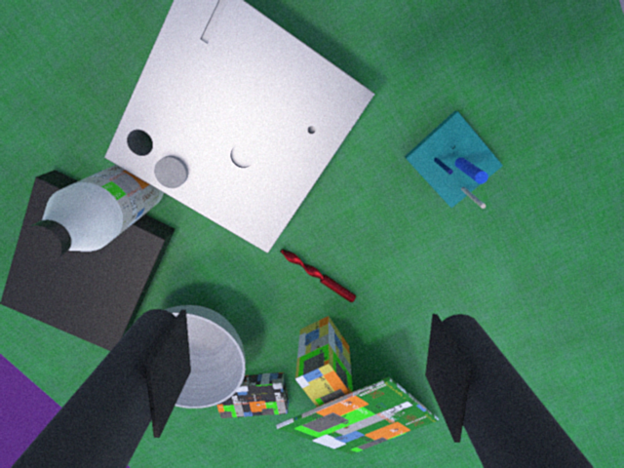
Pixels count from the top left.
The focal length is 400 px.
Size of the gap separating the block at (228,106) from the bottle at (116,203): 0.8 centimeters
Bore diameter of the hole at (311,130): 0.7 centimeters
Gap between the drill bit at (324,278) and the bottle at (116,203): 14.9 centimeters
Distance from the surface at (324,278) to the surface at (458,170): 19.5 centimeters
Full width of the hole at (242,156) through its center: 2.3 centimeters
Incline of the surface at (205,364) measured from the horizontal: 51 degrees
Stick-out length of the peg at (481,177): 6.3 centimeters
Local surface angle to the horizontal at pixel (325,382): 0 degrees
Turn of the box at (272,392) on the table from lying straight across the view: 7 degrees
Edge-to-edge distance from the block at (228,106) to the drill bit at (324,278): 2.2 centimeters
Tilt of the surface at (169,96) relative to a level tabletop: 0 degrees
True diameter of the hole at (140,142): 2.5 centimeters
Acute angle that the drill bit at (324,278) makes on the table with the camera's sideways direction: 37 degrees
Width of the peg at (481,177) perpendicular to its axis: 1.2 centimeters
